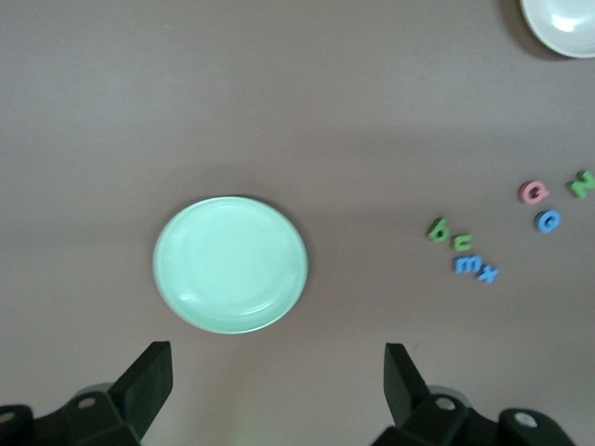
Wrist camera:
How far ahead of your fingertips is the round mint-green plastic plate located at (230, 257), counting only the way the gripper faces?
Approximately 0.338 metres.
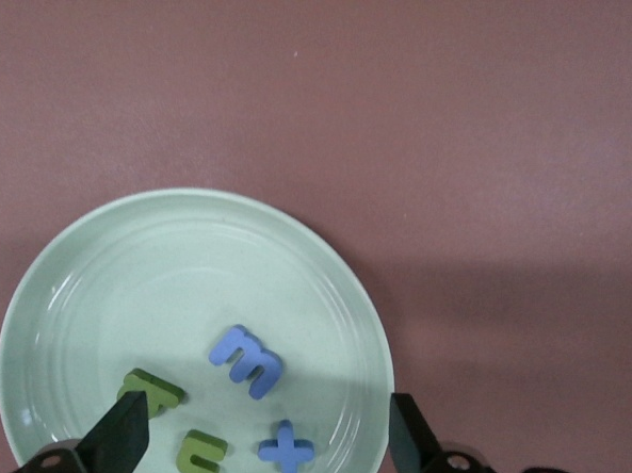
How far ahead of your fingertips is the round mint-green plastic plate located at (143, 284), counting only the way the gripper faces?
Approximately 0.063 metres.
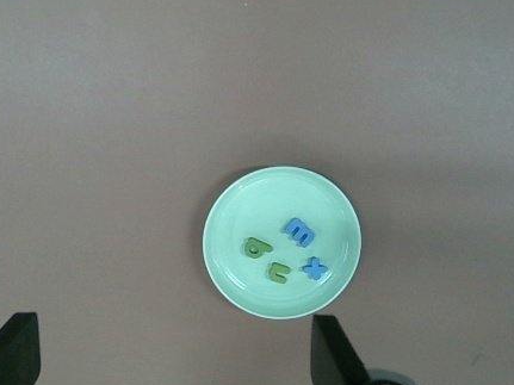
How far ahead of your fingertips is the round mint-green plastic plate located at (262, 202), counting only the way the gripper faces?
Approximately 0.436 metres.
